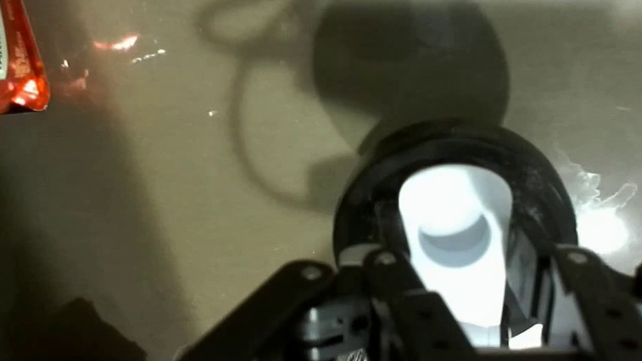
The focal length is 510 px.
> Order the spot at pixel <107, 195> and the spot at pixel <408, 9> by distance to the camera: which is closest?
The spot at pixel <408, 9>
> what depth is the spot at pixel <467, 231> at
Around 16.4 cm
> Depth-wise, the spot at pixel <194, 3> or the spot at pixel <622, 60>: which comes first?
The spot at pixel <622, 60>
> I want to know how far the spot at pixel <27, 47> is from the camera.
Around 32.9 cm
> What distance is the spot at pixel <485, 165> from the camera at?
Around 17.3 cm
